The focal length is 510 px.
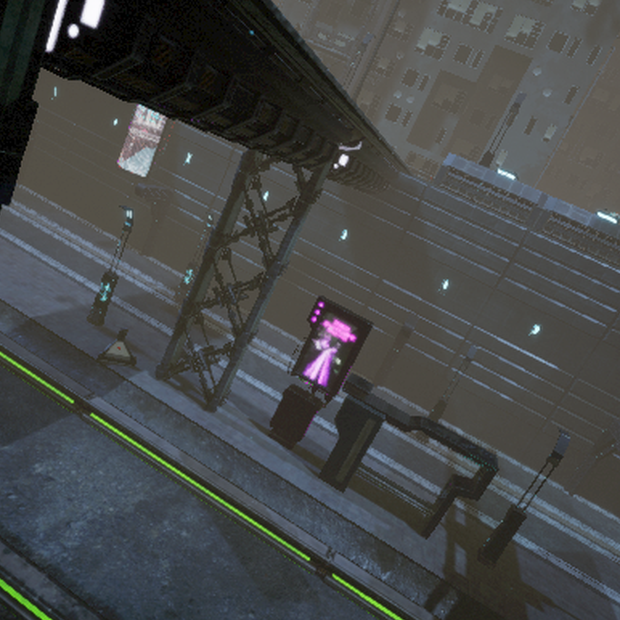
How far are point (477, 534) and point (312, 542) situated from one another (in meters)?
8.17

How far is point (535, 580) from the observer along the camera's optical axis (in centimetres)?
2006

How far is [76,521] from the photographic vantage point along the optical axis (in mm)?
14137

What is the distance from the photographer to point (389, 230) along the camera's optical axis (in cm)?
3069

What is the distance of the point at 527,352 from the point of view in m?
29.7

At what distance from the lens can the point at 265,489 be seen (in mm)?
18495

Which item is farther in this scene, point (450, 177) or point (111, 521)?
point (450, 177)

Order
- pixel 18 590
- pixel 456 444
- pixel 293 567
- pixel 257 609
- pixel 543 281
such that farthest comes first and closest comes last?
pixel 543 281 → pixel 456 444 → pixel 293 567 → pixel 257 609 → pixel 18 590

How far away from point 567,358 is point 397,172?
14.1 metres

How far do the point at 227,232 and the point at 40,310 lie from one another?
30.0 feet

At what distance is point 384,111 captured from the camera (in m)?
43.4

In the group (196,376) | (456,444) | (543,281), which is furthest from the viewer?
(543,281)

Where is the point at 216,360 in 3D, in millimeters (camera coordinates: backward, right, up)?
(-21029, -3926, -2093)

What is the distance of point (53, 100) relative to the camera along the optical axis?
35747mm

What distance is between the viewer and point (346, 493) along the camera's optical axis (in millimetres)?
19534

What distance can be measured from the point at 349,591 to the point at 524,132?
121 ft

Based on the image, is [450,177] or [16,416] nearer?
[16,416]

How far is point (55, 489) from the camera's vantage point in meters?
14.8

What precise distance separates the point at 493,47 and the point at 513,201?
1858 centimetres

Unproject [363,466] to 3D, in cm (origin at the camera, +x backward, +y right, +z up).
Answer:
(-2031, 205, -613)

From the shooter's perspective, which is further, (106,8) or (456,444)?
(456,444)

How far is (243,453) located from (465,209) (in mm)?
18820

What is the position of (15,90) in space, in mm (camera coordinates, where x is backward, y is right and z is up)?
(-5577, -3326, 2465)
